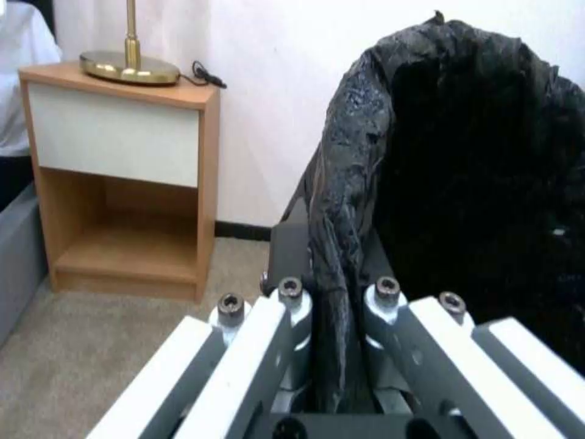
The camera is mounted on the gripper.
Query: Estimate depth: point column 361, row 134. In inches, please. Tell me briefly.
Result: The distance between the lens and point column 361, row 134 is 4.3 inches.
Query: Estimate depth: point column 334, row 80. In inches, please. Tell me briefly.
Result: The distance between the lens and point column 334, row 80 is 40.0 inches.
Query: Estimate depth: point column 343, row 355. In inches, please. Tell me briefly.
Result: The distance between the lens and point column 343, row 355 is 3.4 inches.
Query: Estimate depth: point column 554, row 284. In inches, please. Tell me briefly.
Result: The distance between the lens and point column 554, row 284 is 8.0 inches.
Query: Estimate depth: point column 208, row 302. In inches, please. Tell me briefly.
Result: The distance between the lens and point column 208, row 302 is 34.5 inches.
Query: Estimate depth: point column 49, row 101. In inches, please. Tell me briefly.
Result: The distance between the lens and point column 49, row 101 is 25.8 inches.
